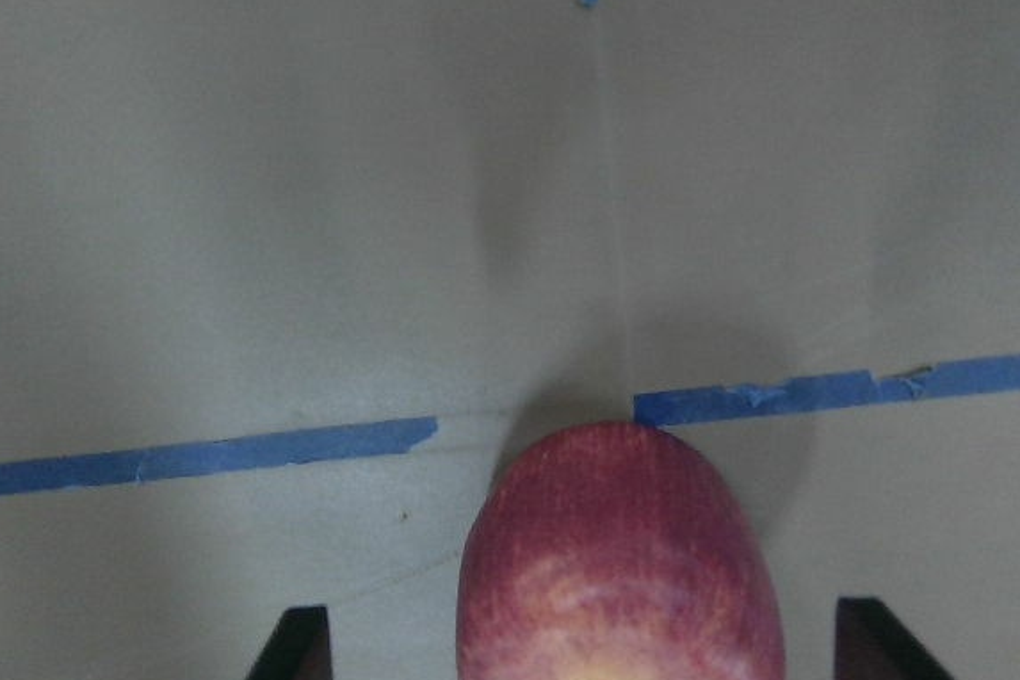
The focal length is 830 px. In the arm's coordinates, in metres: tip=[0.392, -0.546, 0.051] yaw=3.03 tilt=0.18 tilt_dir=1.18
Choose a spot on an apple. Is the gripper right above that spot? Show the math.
Apple: at (622, 625)
Going straight down, the gripper lands at: (577, 620)
Offset right in the picture ~ 0.008 m
Offset up in the picture ~ 0.001 m
Picture right, in the arm's axes = (cos(yaw), sin(yaw)) = (cos(3.03), sin(3.03)) = (-0.994, 0.111)
Picture up, in the arm's axes = (-sin(yaw), cos(yaw)) = (-0.111, -0.994)
Move = offset right * picture right + offset up * picture up = 0.008 * (-0.994, 0.111) + 0.001 * (-0.111, -0.994) = (-0.008, 0.000) m
New position = tip + move = (0.392, -0.546) + (-0.008, 0.000) = (0.384, -0.546) m
Distance to move = sqrt((-0.008)**2 + 0.000**2) = 0.008 m
Lined up (within 0.02 m)? 0.008 < 0.02, so yes
